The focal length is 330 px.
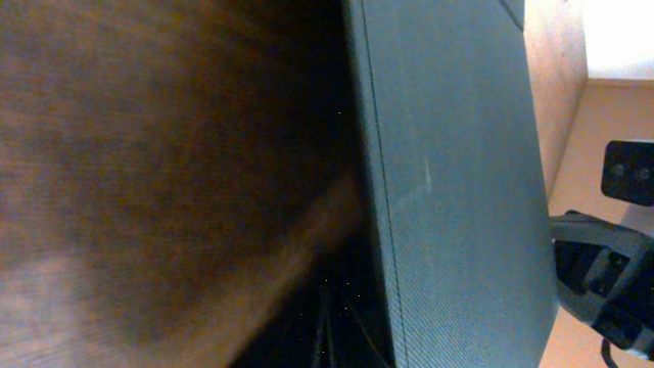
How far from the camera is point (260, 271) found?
12.0 cm

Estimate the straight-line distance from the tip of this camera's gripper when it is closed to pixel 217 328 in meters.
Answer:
0.043

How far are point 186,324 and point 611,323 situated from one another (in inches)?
9.73

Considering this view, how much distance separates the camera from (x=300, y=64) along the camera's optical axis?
0.111m

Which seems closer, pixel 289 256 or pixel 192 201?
pixel 192 201

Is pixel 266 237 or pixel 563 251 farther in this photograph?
pixel 563 251

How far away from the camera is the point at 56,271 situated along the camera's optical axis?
7.3cm

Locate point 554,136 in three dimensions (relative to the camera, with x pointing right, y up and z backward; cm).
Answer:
(40.5, 8.7, -58.8)

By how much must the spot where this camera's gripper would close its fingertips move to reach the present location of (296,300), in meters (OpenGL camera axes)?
(-0.012, -0.015, -0.044)

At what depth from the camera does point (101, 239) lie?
0.079 metres

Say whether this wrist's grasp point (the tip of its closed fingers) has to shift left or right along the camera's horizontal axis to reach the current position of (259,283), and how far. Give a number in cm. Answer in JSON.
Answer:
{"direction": "left", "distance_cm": 2.4}

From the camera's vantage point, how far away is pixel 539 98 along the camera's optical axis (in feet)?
1.344

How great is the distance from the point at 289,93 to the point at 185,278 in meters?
0.066

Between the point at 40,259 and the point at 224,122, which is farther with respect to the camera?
the point at 224,122

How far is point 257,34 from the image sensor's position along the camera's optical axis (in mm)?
96

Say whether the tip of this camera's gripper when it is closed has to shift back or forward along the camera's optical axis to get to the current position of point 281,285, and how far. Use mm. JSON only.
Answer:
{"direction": "forward", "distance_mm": 35}

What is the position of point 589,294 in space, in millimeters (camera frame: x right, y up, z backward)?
(169, -71, -212)

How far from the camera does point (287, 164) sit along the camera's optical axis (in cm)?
11.8

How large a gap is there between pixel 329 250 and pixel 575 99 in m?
0.774

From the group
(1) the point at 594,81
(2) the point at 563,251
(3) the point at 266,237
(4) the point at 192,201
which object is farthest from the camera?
(1) the point at 594,81

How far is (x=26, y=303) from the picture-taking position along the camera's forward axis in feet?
0.231

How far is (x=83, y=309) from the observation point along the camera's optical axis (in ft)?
0.260

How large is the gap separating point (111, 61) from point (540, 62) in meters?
0.422

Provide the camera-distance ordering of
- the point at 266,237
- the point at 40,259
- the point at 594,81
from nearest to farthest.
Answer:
1. the point at 40,259
2. the point at 266,237
3. the point at 594,81

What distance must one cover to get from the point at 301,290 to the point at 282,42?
0.097 m

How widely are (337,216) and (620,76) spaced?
859 millimetres

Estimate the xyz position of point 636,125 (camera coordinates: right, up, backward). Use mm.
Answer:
(661, 128, -704)
